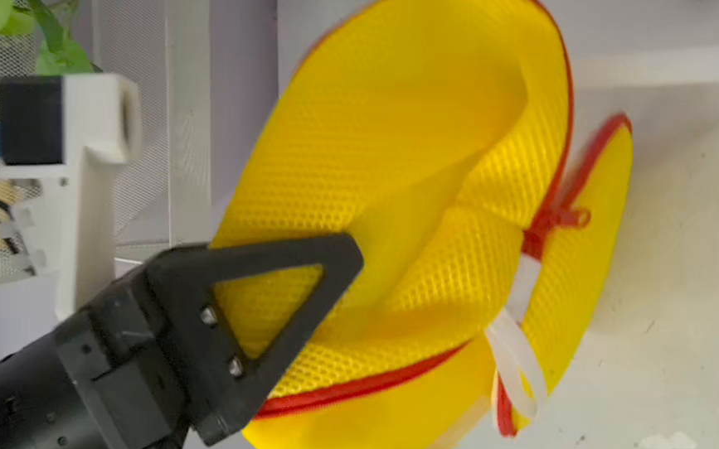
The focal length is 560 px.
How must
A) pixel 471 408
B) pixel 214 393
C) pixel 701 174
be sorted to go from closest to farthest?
pixel 214 393
pixel 471 408
pixel 701 174

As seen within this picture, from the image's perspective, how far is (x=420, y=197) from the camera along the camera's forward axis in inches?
9.09

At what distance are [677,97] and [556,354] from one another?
0.559ft

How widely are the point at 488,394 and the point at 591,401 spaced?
0.17 meters

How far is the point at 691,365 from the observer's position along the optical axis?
1.134 feet

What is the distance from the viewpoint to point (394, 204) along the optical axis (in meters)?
0.23

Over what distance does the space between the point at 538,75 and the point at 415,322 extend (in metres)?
0.10

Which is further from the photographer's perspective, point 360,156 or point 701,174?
point 701,174

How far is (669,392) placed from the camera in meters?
0.36

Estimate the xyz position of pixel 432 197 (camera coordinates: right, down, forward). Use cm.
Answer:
(2.9, -1.1, 23.3)

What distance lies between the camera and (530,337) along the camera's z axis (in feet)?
0.83

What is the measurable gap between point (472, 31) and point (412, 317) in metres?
0.11

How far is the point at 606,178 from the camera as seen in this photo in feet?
0.95

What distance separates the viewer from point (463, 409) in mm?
255

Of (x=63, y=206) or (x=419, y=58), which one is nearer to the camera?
(x=63, y=206)

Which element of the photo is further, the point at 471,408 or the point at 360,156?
the point at 471,408

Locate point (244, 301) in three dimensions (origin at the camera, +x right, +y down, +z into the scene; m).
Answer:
(-0.044, 0.027, 0.207)

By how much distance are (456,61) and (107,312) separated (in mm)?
161

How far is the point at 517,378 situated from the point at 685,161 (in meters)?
0.18

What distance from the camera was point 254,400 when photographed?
19.3 cm

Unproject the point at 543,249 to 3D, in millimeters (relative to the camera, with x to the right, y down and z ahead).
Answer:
(78, 10, 251)

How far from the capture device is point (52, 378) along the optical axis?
0.637 ft

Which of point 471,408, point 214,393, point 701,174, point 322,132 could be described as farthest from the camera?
point 701,174
